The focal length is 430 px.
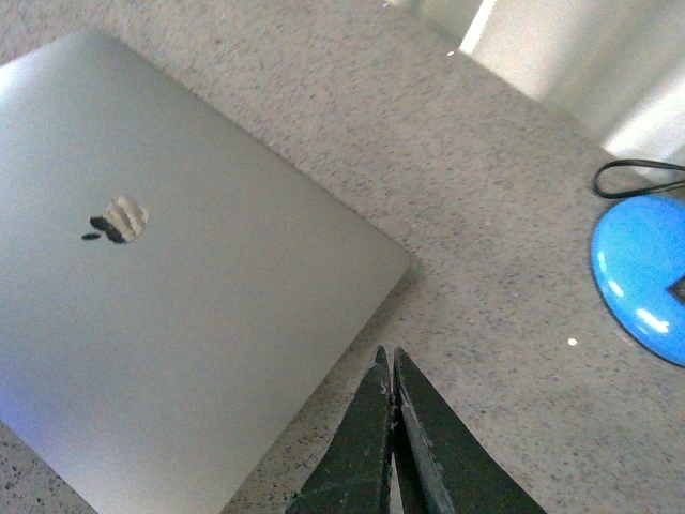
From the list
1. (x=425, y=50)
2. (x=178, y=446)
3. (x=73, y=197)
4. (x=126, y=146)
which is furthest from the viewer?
(x=425, y=50)

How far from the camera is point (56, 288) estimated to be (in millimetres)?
238

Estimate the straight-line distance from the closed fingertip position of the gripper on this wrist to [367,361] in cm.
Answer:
16.3

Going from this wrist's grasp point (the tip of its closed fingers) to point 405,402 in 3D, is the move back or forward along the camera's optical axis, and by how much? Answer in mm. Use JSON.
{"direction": "back", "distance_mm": 21}

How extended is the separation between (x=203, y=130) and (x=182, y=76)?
66 mm

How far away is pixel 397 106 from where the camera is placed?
0.349 metres

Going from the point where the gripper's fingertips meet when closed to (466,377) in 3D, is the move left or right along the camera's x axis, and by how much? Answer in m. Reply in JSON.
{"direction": "right", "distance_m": 0.068}

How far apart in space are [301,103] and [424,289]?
6.91 inches

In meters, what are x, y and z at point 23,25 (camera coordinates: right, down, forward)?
(-0.248, -0.183, 0.327)

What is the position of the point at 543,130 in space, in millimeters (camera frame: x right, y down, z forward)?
(172, -114, 364)

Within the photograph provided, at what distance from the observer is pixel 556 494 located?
244 mm

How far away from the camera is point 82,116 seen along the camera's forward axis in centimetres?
29.0

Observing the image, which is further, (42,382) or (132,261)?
(132,261)

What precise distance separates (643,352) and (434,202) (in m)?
0.177

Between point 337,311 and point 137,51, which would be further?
point 137,51

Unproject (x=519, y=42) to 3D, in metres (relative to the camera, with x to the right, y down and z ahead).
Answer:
(0.148, -0.184, 0.353)

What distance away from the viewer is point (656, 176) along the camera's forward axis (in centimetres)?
34.3

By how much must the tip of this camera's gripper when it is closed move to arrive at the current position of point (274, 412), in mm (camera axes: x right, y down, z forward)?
(-45, 58, 128)

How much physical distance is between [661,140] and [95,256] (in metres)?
0.414

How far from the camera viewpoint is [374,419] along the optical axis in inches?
2.89

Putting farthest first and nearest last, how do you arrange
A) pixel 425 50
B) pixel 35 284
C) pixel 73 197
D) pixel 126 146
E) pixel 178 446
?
pixel 425 50, pixel 126 146, pixel 73 197, pixel 35 284, pixel 178 446

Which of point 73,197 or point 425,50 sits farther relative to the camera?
point 425,50

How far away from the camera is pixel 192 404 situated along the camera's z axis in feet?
0.735

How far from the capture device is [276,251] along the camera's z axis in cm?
26.8

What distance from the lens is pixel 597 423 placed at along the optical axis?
264 millimetres

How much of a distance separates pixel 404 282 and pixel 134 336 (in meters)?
0.167

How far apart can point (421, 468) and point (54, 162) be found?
300 millimetres
